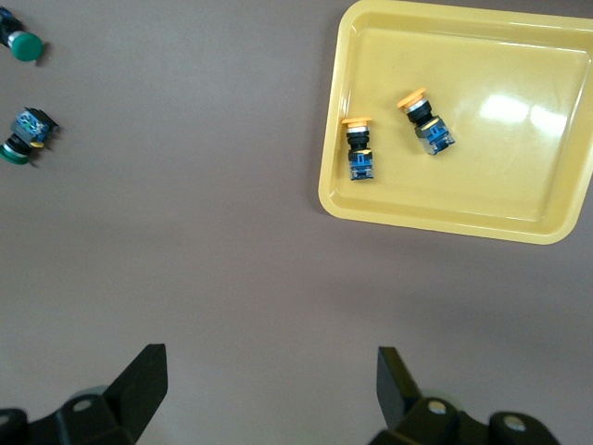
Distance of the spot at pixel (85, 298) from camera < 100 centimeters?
yes

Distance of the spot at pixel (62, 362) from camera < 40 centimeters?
no

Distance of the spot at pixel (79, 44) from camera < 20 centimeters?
no

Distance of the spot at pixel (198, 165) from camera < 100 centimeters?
yes

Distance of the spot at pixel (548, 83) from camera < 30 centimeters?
no

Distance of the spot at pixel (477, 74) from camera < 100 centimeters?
yes

